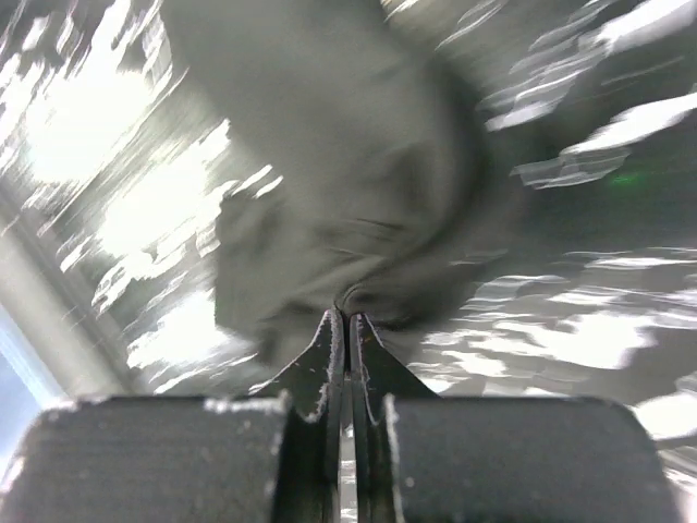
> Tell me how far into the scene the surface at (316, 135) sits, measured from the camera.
211 mm
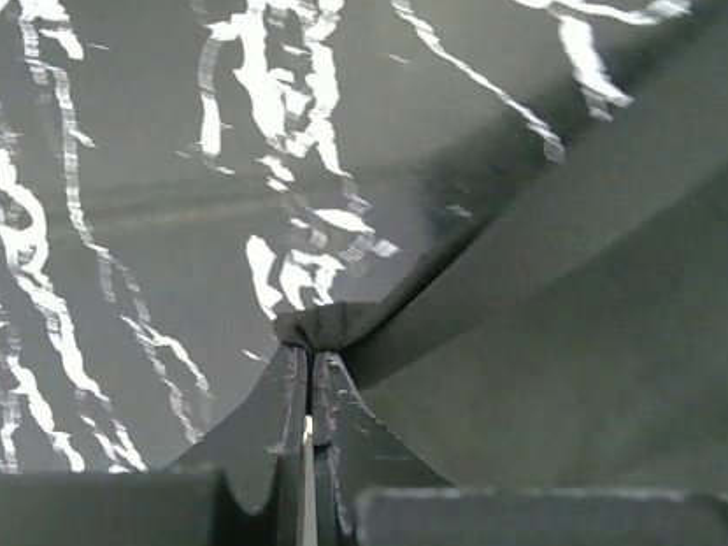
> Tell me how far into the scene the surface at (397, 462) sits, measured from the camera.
87 mm
